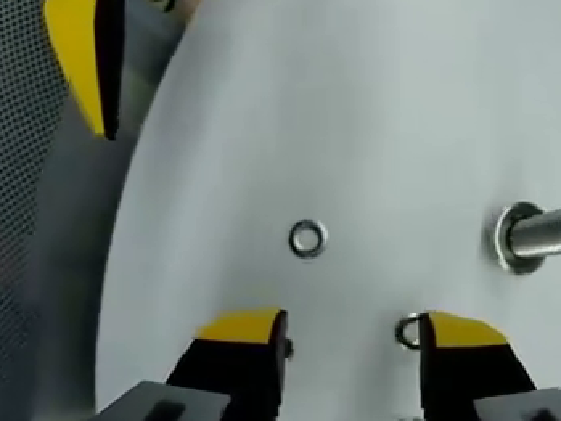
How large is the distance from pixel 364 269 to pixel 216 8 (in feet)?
0.631

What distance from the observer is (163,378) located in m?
0.172

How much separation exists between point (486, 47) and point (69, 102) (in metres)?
0.261

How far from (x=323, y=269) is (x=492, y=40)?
176mm

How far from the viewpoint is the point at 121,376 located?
0.177 meters

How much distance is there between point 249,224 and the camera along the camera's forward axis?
0.577 feet

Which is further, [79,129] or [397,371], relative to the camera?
[79,129]

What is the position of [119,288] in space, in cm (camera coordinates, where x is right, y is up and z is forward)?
(-9.6, -4.8, 18.4)

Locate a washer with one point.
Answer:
(410, 330)

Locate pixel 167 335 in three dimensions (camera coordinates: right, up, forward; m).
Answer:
(-0.064, -0.070, 0.175)

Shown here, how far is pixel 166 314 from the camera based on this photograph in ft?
0.581

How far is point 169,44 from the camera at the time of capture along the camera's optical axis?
0.677 feet

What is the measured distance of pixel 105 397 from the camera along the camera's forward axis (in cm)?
17.7

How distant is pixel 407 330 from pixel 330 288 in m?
0.044

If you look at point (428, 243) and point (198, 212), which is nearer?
point (428, 243)

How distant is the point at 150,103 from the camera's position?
21.6 cm

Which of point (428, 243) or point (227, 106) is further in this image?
point (227, 106)

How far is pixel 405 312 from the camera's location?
15.6cm
